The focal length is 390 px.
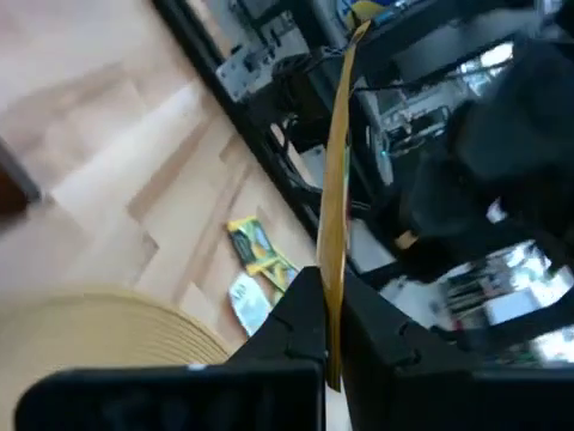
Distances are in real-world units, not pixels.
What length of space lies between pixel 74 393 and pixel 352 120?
3.078 feet

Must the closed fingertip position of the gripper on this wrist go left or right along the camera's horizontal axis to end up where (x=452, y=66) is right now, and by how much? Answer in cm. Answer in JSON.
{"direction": "right", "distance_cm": 32.6}

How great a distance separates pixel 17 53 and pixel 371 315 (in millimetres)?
330

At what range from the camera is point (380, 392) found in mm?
64

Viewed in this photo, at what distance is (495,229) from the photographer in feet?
0.66

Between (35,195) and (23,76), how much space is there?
14.5cm

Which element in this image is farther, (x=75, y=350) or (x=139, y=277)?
(x=139, y=277)

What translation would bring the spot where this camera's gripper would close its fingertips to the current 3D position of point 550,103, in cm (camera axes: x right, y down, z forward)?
(9.8, -6.7, 5.0)

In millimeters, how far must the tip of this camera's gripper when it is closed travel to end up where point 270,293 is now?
361

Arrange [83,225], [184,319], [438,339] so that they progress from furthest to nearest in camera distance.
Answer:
1. [184,319]
2. [83,225]
3. [438,339]

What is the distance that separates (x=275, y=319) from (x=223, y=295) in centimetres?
32.1

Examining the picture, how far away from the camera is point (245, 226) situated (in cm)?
46.8

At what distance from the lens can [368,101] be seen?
0.94 meters

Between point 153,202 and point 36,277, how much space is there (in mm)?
130

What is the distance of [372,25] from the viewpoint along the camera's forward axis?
1.622 ft

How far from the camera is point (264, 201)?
55.2 centimetres

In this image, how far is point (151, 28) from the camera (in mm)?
465

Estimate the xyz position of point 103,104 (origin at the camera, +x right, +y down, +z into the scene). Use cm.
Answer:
(-16.1, -9.7, 34.4)

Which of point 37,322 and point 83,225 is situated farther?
point 83,225

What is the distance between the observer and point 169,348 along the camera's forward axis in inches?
11.77

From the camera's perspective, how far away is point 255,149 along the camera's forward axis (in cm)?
57.9

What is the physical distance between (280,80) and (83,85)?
27.1cm

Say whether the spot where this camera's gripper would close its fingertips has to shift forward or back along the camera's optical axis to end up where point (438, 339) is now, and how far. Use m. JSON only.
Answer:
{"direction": "back", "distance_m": 0.041}

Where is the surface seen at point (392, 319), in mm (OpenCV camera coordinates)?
(21, 20, 75)

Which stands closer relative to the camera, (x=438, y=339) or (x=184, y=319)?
(x=438, y=339)

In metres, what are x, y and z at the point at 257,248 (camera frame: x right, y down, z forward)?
(-0.035, 0.040, 0.469)

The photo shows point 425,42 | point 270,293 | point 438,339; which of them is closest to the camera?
point 438,339
